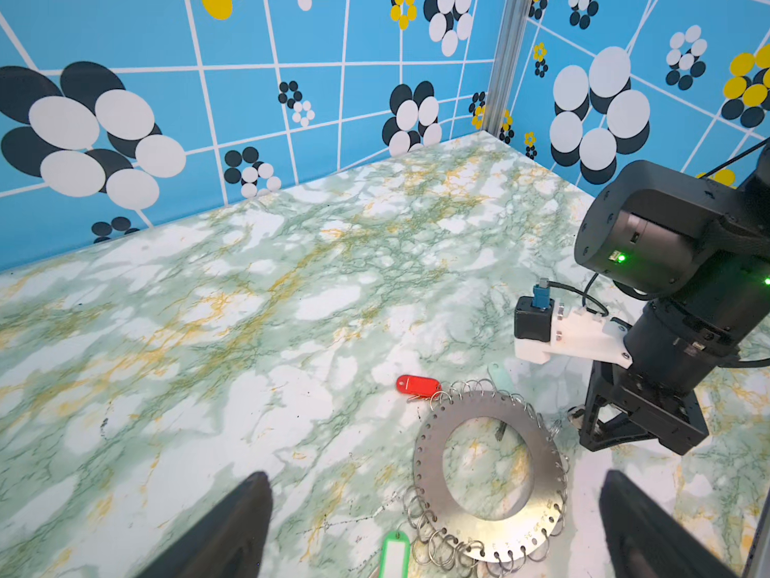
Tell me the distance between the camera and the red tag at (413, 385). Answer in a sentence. The red tag at (413, 385) appears at a camera distance of 37cm.
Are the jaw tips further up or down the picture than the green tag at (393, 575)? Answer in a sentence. In the picture, the jaw tips appear further up.
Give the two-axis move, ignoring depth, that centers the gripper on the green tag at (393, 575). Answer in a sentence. The end effector points straight at the green tag at (393, 575) after shifting 3cm to the left and 22cm down.
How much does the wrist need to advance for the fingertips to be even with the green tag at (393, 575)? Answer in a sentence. To be level with the green tag at (393, 575), the gripper must still advance 9cm.
